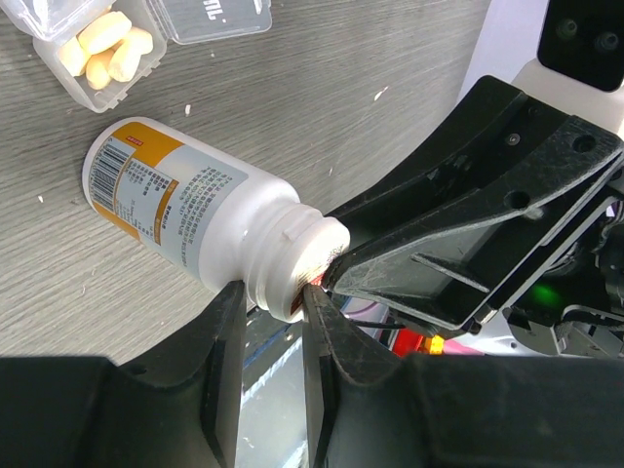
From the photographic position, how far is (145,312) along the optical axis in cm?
24.4

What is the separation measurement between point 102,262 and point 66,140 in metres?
0.07

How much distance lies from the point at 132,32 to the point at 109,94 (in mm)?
23

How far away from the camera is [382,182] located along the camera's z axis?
0.600 ft

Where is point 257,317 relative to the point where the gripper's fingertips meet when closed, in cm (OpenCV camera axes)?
(-3.4, 5.6, 22.6)

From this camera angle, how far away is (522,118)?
197 millimetres

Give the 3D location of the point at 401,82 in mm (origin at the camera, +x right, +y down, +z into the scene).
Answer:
(88, -151, 426)

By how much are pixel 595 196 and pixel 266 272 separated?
14.6cm

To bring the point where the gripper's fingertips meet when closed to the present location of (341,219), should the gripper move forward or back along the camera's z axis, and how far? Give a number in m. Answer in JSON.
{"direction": "forward", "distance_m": 0.027}

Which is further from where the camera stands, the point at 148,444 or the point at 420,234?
the point at 420,234

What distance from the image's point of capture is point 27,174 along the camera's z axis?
150 millimetres

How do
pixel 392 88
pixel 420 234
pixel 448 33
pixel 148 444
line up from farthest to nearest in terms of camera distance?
pixel 448 33, pixel 392 88, pixel 420 234, pixel 148 444

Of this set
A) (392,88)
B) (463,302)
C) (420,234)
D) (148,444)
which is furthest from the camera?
(392,88)

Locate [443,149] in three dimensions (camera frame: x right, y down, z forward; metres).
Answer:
(0.057, -0.037, 0.190)

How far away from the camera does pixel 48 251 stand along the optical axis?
0.17 metres

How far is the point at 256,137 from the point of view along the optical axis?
10.37 inches

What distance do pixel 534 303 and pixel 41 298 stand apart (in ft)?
0.94

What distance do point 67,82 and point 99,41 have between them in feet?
0.06

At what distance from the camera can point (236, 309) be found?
0.12 meters

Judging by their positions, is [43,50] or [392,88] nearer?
[43,50]

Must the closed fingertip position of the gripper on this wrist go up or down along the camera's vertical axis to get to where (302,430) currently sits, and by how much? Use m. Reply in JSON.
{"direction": "down", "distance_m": 0.315}

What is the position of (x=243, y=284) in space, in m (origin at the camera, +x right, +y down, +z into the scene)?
(-0.022, 0.016, 0.135)

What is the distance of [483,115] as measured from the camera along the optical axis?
7.58 inches

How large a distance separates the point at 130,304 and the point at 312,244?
0.470ft

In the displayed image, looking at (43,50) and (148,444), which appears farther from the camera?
(43,50)

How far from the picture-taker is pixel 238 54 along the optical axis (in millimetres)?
217

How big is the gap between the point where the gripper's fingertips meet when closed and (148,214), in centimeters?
5.1
